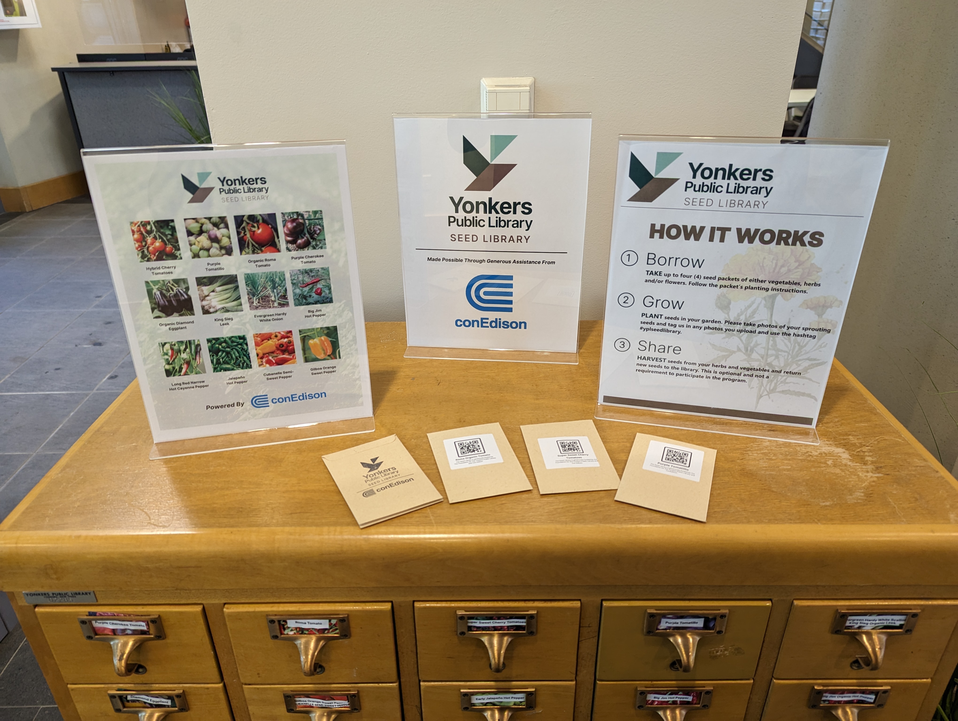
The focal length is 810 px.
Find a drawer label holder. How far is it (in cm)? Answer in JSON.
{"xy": [874, 631], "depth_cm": 67.9}
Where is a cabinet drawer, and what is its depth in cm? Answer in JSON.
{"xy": [144, 658], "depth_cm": 70.0}
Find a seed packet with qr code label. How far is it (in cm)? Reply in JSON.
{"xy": [477, 462], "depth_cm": 72.4}
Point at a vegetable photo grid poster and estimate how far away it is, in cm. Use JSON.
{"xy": [236, 283], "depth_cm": 72.2}
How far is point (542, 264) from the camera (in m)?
0.856
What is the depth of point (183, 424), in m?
0.755
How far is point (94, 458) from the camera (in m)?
0.744
